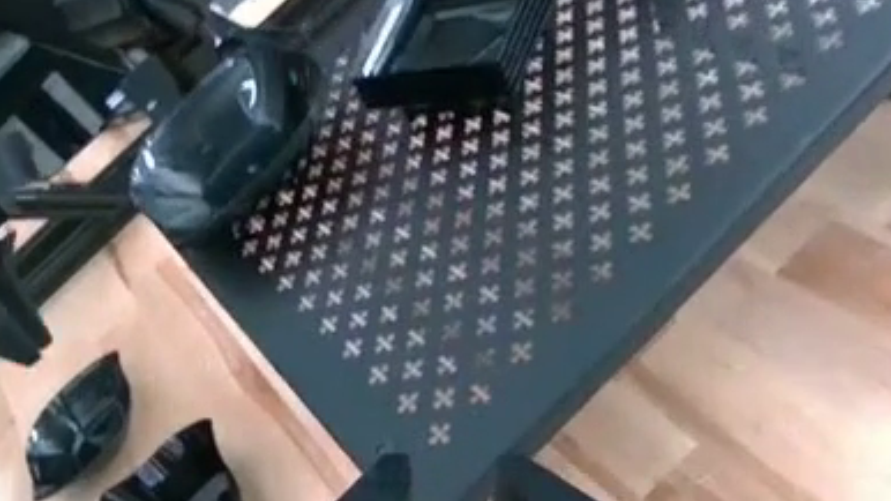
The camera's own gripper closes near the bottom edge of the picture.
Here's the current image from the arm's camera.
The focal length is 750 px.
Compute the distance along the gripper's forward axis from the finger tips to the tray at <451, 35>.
Close to 20.7 centimetres.
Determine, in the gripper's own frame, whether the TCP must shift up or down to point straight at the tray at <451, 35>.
Move up.
